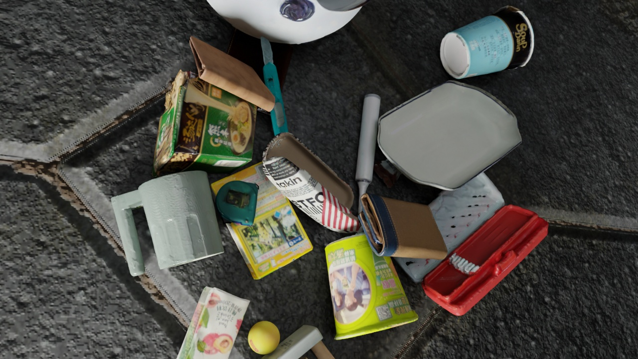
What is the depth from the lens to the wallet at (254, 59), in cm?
67.0
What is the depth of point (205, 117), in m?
0.532
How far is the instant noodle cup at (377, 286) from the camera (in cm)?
60.9
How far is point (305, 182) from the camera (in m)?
0.580
